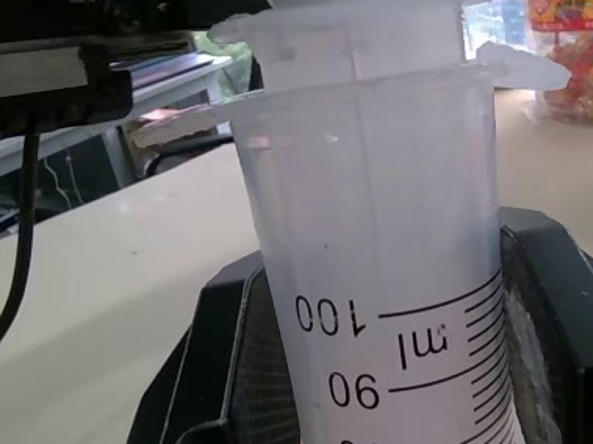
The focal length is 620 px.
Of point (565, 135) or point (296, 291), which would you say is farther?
point (565, 135)

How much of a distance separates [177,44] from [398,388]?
9.5 cm

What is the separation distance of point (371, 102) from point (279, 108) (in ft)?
0.035

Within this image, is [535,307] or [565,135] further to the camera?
[565,135]

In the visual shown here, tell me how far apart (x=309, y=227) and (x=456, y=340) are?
0.024m

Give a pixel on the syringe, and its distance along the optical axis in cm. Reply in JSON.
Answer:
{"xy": [377, 274], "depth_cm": 7.4}

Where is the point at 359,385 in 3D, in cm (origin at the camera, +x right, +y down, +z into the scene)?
(0.8, 2.1, 7.9)

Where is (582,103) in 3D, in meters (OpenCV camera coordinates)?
(0.224, -0.092, 0.470)

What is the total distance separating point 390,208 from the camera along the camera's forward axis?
72 mm

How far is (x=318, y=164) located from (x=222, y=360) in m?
0.025

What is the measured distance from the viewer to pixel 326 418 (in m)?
0.083

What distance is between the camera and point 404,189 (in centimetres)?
7.2

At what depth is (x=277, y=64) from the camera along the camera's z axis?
74mm

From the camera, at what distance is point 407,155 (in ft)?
0.233

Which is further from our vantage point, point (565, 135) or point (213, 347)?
point (565, 135)

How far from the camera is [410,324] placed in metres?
0.076

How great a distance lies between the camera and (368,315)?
0.076m

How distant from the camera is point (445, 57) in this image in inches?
2.87
